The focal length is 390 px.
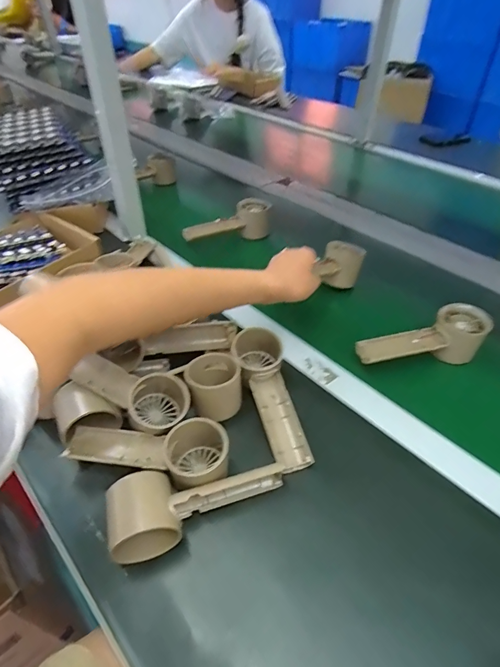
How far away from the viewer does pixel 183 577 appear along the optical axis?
1.107 ft

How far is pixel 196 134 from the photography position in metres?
1.317

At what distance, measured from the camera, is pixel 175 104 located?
1350 mm

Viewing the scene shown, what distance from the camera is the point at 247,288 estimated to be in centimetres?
40.3

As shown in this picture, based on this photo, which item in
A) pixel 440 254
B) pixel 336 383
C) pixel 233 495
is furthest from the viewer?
pixel 440 254

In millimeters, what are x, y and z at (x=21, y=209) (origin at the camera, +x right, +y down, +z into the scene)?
(-376, -204, 646)

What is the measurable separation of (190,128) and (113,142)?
0.798m

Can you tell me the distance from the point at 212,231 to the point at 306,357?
31.3 cm

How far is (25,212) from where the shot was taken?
651 mm

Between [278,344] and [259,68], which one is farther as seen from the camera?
[259,68]

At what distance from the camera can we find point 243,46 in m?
1.745

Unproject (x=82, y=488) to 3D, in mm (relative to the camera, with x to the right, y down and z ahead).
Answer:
(-163, 151, 382)

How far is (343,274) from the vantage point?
0.586 meters

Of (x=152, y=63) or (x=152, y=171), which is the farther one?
(x=152, y=63)

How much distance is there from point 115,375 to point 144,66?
6.191ft

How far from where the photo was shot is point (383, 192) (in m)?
1.146

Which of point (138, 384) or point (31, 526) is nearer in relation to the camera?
point (138, 384)

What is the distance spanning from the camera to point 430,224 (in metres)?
1.143

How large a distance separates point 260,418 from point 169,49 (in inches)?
80.16

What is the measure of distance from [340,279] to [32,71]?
2.299 metres

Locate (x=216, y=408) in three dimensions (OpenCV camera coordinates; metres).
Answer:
(-0.036, 0.080, 0.420)

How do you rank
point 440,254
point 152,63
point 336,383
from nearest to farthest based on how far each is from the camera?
point 336,383, point 440,254, point 152,63

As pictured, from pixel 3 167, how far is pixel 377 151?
0.891m
